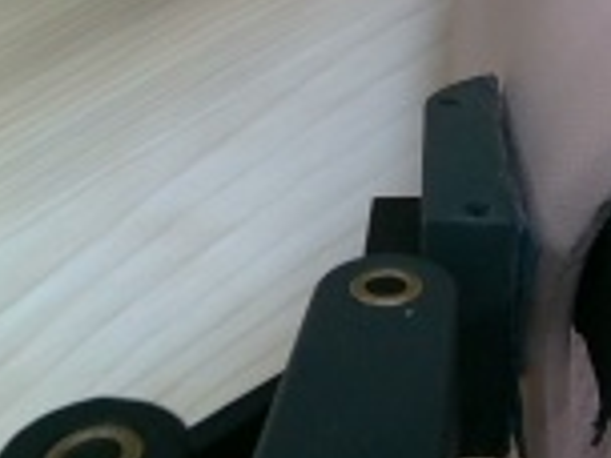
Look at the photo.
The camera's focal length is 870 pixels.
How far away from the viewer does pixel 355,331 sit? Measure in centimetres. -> 7.1
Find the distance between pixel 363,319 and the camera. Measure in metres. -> 0.073
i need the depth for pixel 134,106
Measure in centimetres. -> 18.8
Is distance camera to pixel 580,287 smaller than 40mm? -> Nope
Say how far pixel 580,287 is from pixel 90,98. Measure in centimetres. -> 12.8
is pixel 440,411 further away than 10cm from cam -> Nope
